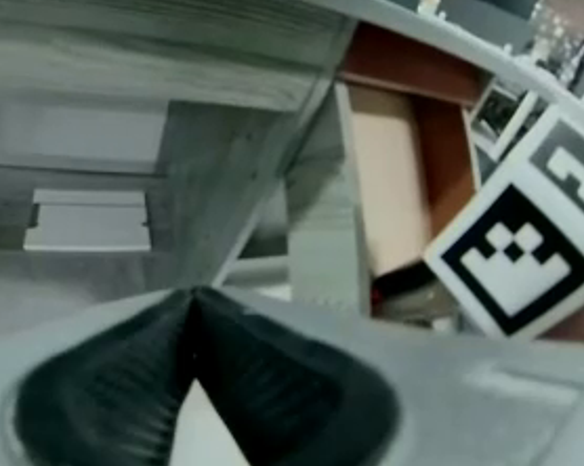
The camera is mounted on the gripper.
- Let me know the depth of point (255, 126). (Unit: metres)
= 0.273
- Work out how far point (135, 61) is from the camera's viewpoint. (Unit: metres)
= 0.126
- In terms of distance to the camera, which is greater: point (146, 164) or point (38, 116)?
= point (146, 164)
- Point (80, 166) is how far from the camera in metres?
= 0.529
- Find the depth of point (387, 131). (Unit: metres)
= 0.323
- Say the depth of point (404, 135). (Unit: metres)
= 0.342
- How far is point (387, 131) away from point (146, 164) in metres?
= 0.493
